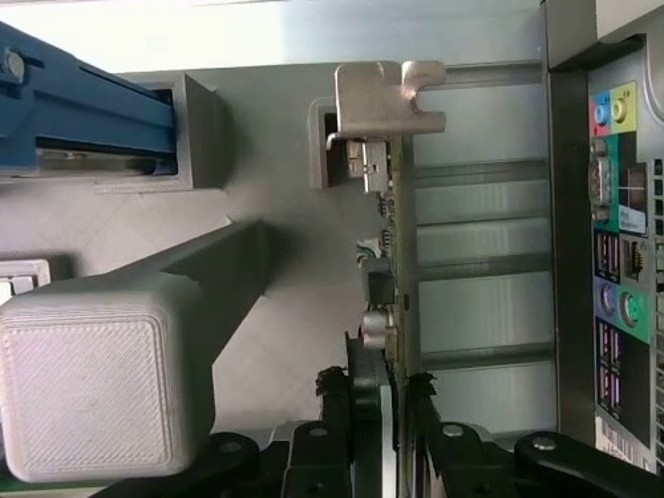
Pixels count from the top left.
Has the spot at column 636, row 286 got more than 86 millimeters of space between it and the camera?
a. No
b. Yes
b. Yes
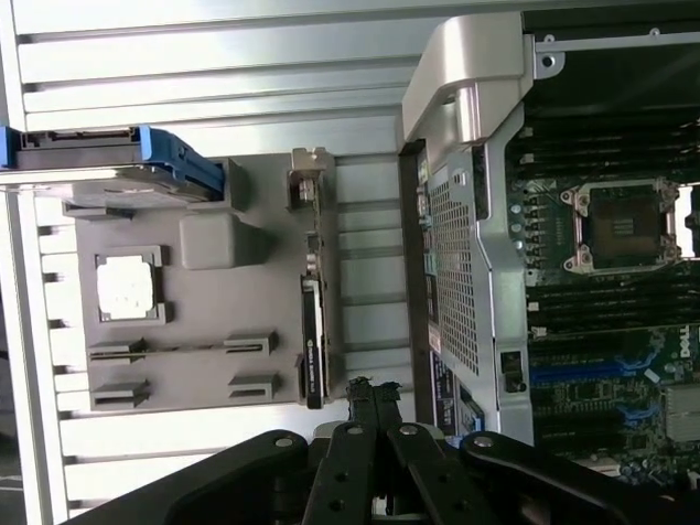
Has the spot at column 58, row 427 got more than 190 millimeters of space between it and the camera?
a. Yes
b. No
a. Yes
